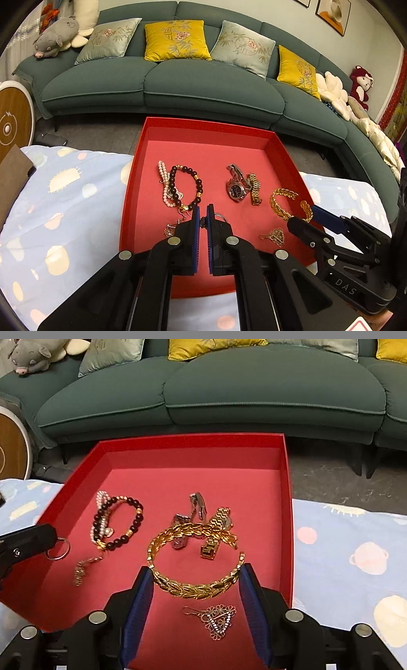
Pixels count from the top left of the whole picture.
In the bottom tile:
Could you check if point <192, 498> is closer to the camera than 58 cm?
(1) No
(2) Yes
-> 2
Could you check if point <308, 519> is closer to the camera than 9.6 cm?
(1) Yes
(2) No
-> 2
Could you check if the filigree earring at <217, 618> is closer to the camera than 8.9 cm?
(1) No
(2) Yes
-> 1
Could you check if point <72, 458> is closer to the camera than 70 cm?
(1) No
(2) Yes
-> 1
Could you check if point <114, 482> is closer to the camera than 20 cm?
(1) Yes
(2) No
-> 2
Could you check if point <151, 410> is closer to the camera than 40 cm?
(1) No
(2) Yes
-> 1
